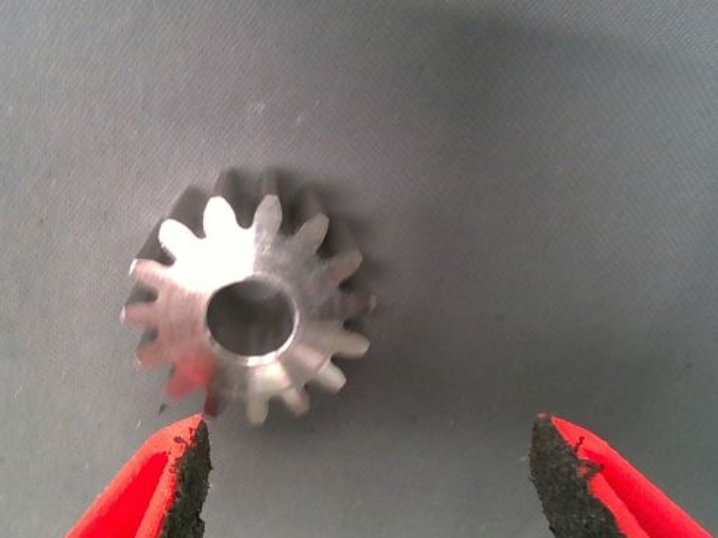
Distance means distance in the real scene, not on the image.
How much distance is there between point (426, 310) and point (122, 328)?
6.5 cm

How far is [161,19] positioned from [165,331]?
55mm

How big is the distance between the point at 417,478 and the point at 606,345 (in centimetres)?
5.5

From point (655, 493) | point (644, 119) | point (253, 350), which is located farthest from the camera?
point (644, 119)

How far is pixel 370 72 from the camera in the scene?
10.7 cm

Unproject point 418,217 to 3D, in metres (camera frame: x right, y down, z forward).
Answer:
(0.012, -0.010, 0.117)

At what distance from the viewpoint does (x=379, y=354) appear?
0.13m

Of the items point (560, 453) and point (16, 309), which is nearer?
point (560, 453)

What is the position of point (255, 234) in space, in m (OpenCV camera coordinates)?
(-0.016, -0.005, 0.089)

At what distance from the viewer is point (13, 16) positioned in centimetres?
9.6

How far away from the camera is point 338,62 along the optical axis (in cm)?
10.6

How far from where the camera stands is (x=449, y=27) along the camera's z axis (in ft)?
0.35

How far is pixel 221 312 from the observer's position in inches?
3.88

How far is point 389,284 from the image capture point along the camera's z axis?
12.1 cm

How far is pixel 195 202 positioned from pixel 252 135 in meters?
0.02

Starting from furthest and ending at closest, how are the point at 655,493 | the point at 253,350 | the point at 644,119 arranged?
the point at 644,119 > the point at 253,350 > the point at 655,493

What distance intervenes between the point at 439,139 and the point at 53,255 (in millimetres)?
80

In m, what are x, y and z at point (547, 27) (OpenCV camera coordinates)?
(0.035, -0.045, 0.110)

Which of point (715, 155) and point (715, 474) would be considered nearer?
point (715, 155)

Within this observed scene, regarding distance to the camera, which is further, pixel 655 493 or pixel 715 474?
pixel 715 474

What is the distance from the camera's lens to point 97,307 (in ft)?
0.37

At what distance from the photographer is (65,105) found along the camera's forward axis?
0.331ft
